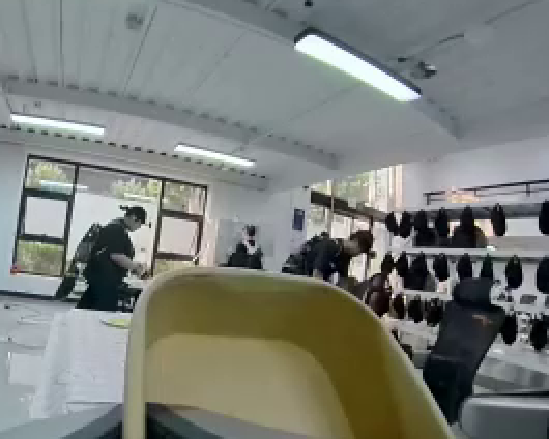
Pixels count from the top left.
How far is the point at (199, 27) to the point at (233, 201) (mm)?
roughly 3460 mm
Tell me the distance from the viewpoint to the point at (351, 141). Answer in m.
roughly 4.795 m
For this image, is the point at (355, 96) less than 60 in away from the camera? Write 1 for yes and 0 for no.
0
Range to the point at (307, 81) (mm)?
roughly 3318 mm
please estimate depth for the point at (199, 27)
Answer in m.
roughly 2.446 m
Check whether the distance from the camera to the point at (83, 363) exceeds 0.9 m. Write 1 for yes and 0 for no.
0
